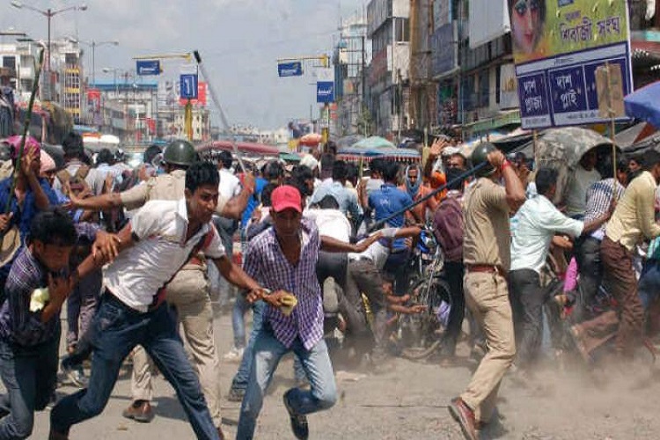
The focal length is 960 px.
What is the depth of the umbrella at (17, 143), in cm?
643.8
